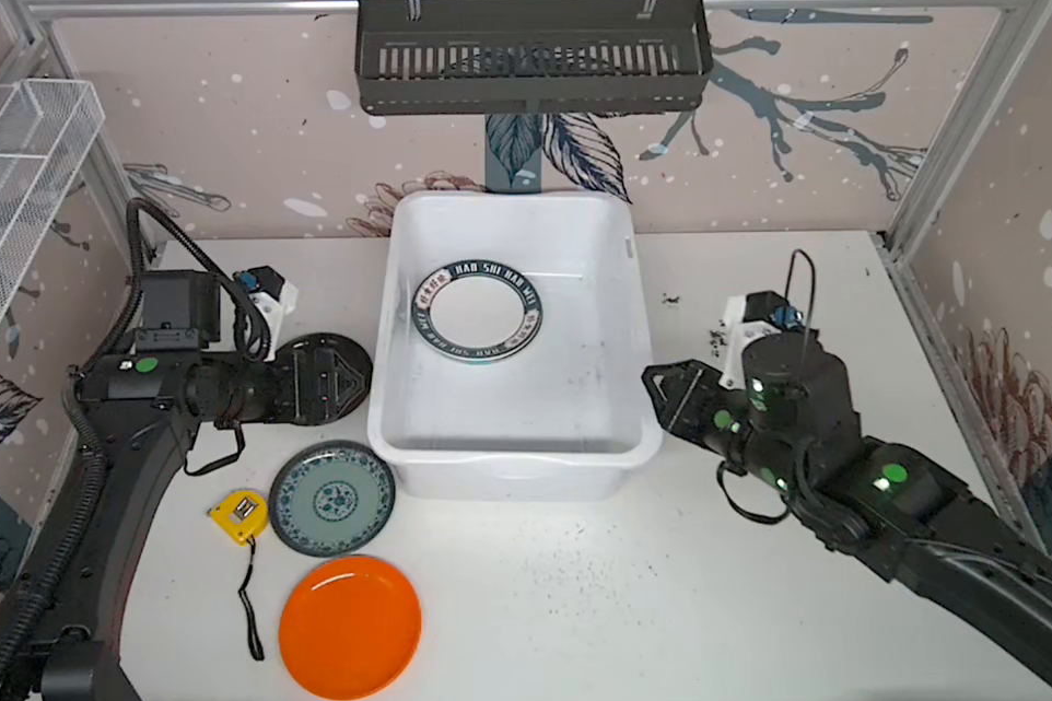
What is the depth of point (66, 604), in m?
0.436
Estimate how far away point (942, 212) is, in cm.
118.2
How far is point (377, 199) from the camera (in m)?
1.222
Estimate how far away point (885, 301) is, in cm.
117.4
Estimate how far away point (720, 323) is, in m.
1.136
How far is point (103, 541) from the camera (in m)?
0.473
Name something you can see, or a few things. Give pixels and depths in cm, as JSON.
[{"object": "orange plastic plate", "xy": [349, 629], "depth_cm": 84.8}]
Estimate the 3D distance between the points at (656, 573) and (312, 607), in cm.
38.4
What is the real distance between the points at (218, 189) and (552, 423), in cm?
62.5
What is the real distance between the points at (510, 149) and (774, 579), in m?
0.664
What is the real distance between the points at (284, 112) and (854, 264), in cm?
87.2
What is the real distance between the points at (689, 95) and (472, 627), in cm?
64.8
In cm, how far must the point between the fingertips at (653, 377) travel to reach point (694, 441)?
10.4
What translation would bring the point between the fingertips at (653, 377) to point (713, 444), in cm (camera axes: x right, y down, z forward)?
3.1, 5.0, -9.3
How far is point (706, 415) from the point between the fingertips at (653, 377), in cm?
11.1
